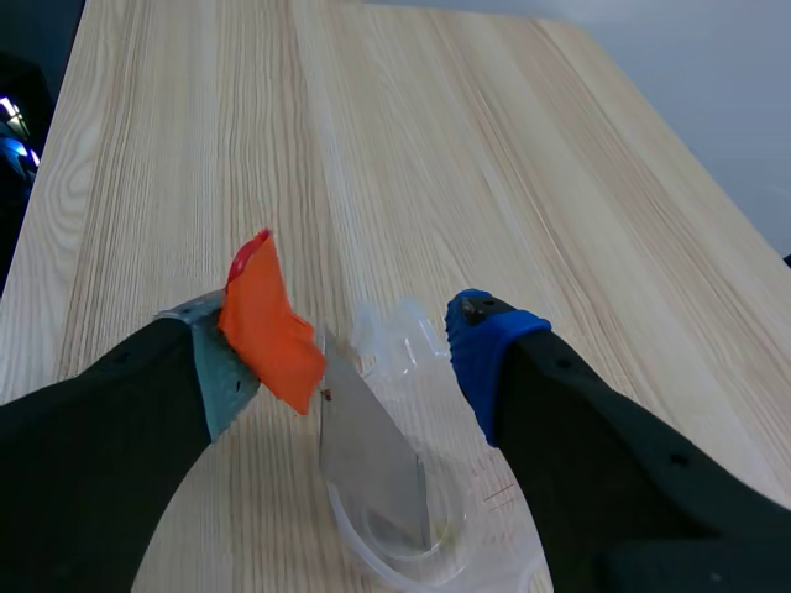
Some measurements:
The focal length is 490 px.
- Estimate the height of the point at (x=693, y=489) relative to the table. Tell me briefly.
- It's 0.202 m up.
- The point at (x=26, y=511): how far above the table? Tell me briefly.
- Its height is 0.180 m.
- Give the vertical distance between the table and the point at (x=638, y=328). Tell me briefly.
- Its height is 0.000 m.
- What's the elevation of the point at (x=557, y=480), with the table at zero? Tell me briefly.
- Its height is 0.171 m.
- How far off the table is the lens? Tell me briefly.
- The camera is at 0.263 m.
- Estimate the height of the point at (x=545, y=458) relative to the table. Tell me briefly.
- It's 0.169 m up.
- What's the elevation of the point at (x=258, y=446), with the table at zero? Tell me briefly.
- Its height is 0.000 m.
